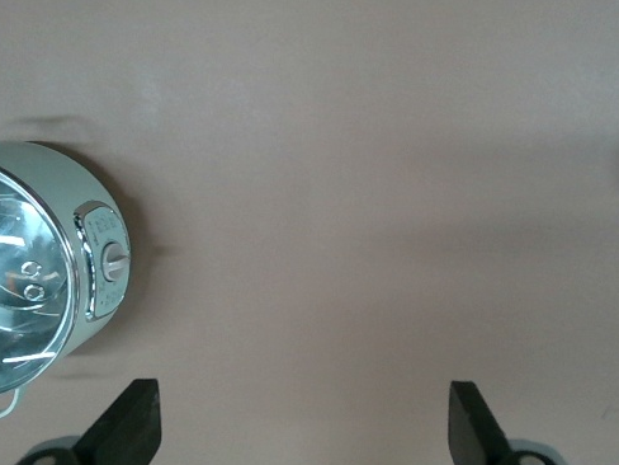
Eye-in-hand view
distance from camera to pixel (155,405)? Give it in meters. Its depth is about 0.157 m.
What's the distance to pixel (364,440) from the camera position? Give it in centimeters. Roughly 63.6 cm.
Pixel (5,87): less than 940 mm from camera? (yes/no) yes
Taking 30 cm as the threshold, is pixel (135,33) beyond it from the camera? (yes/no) yes
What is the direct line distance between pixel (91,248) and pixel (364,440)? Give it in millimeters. About 406 mm.
